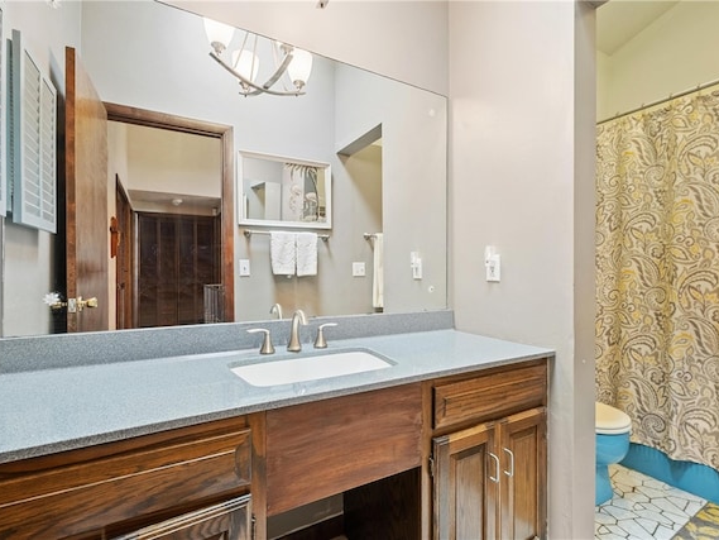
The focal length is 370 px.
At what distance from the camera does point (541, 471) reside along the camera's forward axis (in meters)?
1.31

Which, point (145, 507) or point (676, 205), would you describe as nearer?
point (145, 507)

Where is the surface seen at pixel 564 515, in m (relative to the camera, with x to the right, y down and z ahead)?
(0.73, 0.87, 1.29)

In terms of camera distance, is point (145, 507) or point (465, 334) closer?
point (145, 507)

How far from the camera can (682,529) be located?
162 cm

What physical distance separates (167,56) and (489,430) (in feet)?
5.50

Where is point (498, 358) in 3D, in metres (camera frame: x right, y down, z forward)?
(0.46, 0.29, 1.21)

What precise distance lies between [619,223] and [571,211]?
1208 mm

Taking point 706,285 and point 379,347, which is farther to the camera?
point 706,285

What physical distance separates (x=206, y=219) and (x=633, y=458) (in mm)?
2641

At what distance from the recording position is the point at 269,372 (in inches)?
49.1

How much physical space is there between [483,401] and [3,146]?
4.81 feet

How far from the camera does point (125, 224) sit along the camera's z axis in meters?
1.30

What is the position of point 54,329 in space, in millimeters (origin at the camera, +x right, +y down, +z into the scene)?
(-908, 178, 1133)

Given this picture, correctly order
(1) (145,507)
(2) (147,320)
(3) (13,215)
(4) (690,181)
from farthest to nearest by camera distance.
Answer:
(4) (690,181) → (2) (147,320) → (3) (13,215) → (1) (145,507)

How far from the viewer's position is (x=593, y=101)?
1292mm

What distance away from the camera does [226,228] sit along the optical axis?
1445 mm

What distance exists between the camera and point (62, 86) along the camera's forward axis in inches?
45.1

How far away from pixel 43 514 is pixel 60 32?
4.27 feet

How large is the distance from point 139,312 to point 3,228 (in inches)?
16.4

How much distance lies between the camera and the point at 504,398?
4.00 feet

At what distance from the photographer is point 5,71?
95cm

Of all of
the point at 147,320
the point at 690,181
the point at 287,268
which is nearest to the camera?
the point at 147,320
